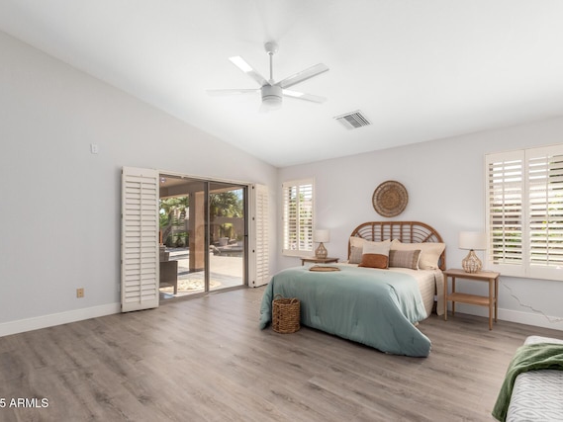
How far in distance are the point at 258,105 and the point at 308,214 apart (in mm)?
2677

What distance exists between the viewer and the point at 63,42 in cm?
384

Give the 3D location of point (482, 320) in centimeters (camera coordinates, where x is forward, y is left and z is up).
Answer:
(397, -268, -146)

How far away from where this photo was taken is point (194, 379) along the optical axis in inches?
102

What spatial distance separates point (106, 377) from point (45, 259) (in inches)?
87.2

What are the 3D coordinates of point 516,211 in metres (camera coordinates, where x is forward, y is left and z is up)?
(3.84, -3.03, 0.00)

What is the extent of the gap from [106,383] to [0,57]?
3949 mm

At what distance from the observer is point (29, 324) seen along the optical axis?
3903 mm

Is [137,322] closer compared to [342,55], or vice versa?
[342,55]

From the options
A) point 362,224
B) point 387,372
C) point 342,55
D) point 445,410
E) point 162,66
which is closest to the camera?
point 445,410

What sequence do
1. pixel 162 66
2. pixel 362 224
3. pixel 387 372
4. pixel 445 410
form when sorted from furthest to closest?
pixel 362 224, pixel 162 66, pixel 387 372, pixel 445 410

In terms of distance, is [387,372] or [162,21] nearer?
[387,372]

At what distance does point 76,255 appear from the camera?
4.31m

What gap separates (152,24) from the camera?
323 cm

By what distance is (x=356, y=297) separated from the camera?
10.7 ft

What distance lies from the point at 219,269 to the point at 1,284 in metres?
3.01

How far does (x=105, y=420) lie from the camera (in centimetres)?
209

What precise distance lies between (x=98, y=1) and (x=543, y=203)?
5.39 m

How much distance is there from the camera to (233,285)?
6.18 m

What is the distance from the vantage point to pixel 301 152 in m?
5.99

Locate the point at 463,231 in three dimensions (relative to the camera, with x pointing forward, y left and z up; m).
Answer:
(4.13, -2.52, -0.29)

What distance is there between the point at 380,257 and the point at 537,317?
2.01 m
